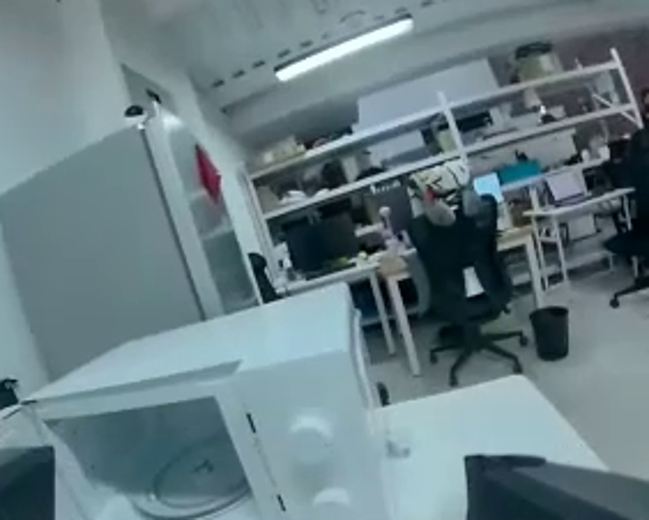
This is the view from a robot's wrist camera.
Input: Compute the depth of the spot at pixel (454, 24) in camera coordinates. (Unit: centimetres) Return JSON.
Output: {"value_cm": 330.6}
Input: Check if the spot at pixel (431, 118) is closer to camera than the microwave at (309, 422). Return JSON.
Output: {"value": false}
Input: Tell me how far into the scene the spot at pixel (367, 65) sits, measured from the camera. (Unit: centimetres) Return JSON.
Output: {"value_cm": 363.8}
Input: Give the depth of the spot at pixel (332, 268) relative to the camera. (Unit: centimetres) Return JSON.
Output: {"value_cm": 316.9}
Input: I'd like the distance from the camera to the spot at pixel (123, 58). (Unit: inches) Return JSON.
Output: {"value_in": 55.7}
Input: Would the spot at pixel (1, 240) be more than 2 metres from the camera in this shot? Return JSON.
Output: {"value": false}
